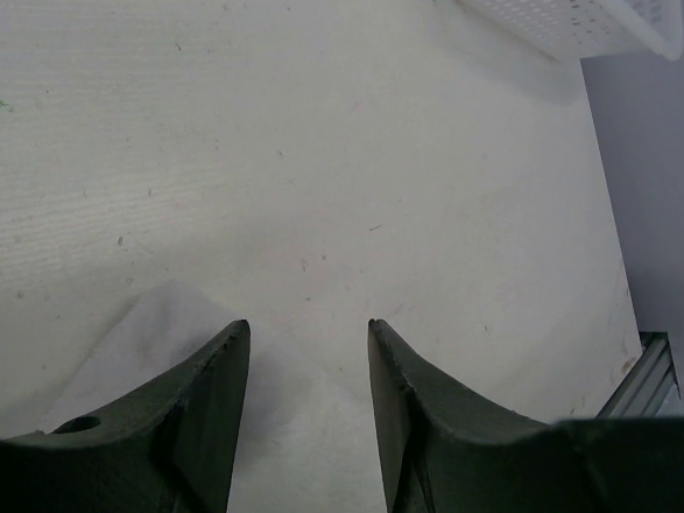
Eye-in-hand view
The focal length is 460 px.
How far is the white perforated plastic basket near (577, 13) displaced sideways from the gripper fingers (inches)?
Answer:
8.1 inches to the right, more or less.
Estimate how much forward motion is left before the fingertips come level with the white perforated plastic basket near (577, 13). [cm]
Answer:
About 30.1 centimetres, forward only.
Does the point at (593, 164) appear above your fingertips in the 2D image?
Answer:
Yes.
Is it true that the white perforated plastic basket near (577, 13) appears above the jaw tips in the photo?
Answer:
Yes.
